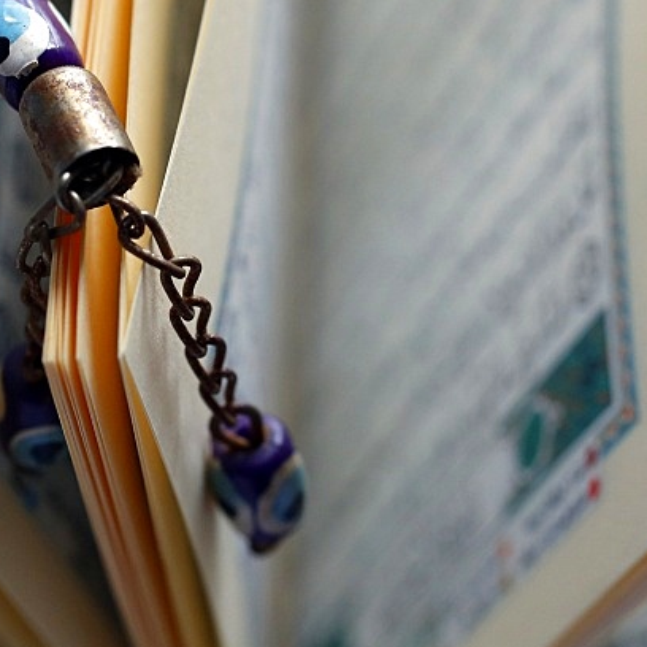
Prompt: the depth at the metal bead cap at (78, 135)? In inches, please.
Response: 5.7

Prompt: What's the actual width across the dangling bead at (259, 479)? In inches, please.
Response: 0.3

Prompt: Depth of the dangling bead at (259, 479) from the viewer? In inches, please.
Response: 6.7

